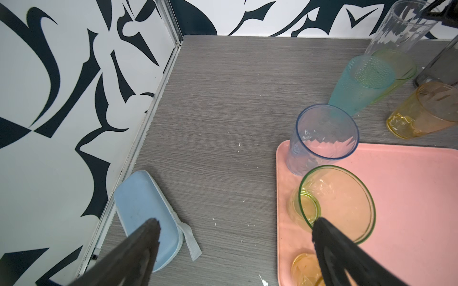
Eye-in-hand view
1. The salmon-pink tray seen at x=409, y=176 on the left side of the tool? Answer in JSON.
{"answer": false}
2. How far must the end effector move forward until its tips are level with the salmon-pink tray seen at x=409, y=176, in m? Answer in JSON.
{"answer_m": 0.188}
